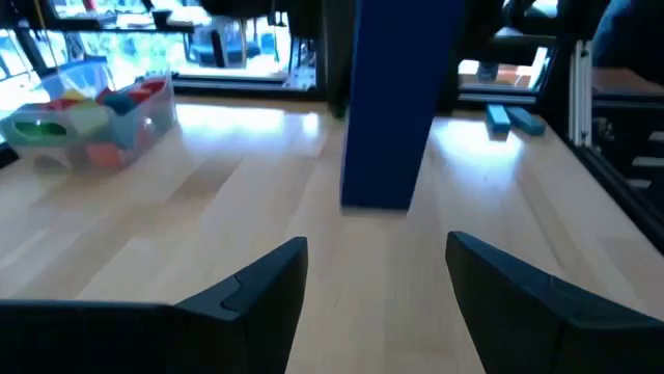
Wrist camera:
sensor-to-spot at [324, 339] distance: 23cm
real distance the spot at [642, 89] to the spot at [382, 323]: 60cm
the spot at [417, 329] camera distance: 23cm
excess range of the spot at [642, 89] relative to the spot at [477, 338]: 44cm
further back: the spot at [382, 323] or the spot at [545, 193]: The spot at [545, 193]
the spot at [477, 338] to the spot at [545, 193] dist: 34cm
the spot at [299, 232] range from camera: 31cm
